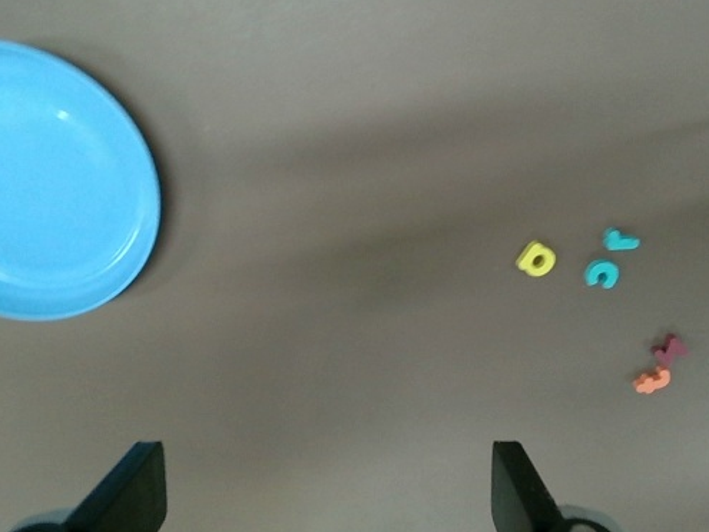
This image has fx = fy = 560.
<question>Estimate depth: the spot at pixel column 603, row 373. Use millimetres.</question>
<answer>488 millimetres.</answer>
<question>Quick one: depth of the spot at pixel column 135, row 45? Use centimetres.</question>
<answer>37.3 centimetres.</answer>
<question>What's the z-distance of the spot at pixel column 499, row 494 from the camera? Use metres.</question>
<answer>0.144 metres.</answer>
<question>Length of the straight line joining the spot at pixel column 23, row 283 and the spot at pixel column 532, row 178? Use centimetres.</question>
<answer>39.6 centimetres.</answer>
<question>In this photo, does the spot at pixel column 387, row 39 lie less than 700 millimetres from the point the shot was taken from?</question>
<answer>Yes.</answer>
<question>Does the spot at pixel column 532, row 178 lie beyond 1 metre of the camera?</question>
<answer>No.</answer>
